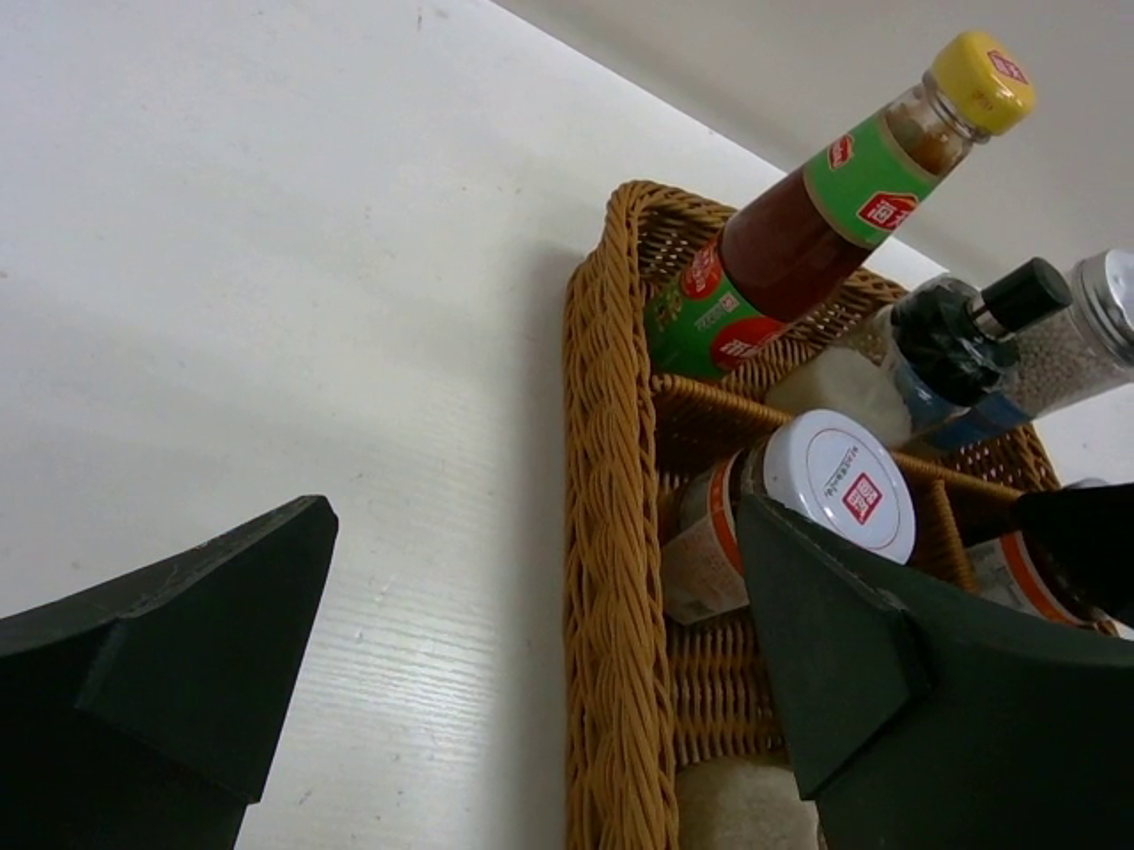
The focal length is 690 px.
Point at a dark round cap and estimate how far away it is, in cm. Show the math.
Position in the image: (1030, 293)
Edges: (1013, 270), (1039, 319)
Span in pixels = √((1039 − 1013)² + (319 − 270)²) = 55 px
True span ≈ 2.3 cm
Distance from the camera = focal length × true span ÷ span in pixels = 690 × 2.3 ÷ 55 = 28.9 cm
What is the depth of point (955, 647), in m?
0.069
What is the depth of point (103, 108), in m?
0.286
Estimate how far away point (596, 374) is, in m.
0.300
